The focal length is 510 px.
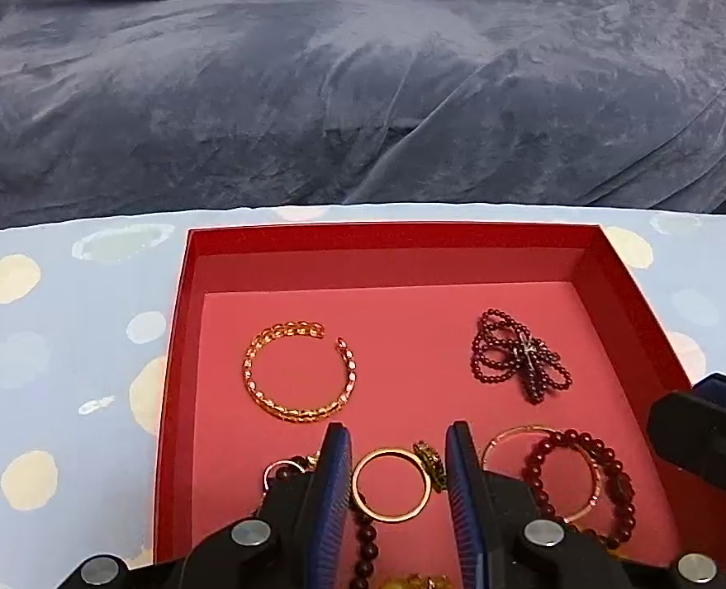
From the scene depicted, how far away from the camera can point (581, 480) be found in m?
0.22

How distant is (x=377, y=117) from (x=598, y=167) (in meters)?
0.41

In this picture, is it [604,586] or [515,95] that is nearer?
[604,586]

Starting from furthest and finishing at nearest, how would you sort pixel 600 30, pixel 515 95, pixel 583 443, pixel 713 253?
1. pixel 600 30
2. pixel 515 95
3. pixel 713 253
4. pixel 583 443

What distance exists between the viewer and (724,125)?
2.690 ft

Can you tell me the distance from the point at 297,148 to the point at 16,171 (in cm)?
44.6

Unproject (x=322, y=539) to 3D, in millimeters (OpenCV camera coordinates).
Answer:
(-8, 43, 82)

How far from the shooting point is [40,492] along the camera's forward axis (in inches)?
7.70

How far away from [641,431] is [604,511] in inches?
2.24

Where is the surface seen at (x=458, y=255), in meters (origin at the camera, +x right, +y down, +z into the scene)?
(0.056, -0.023, 0.292)

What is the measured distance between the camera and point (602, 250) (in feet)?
0.92

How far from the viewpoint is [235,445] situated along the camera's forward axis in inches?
8.89

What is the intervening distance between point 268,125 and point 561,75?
1.586 feet

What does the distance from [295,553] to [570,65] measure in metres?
0.89

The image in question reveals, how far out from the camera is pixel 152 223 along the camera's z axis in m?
0.33

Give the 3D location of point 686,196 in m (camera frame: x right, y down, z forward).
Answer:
(0.681, -0.212, 0.906)

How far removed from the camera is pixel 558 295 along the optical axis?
0.31m

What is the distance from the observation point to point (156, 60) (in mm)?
647

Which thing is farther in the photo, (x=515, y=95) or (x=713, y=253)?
(x=515, y=95)

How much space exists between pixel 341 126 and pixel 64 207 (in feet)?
1.48

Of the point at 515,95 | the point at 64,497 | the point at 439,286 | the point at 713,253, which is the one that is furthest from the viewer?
the point at 515,95

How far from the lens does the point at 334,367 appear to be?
26.2 cm
